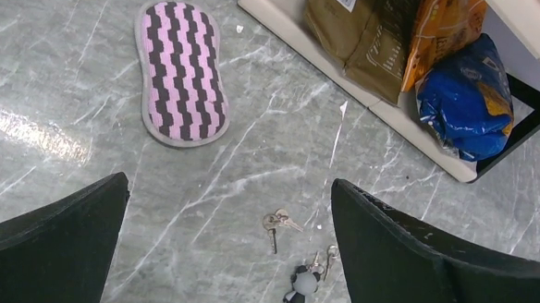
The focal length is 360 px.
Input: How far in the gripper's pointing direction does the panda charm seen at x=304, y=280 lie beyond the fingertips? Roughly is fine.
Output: Around 6 centimeters to go.
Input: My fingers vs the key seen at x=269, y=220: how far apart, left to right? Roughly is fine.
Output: Looks like 3 centimeters to the right.
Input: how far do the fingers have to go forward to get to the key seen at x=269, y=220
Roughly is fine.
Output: Estimated 11 centimeters.
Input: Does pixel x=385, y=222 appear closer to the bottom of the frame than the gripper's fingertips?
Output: Yes.
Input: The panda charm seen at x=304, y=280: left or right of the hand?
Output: Going by the photo, right.
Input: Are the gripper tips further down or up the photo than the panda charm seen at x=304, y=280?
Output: In the photo, the gripper tips appear further up.
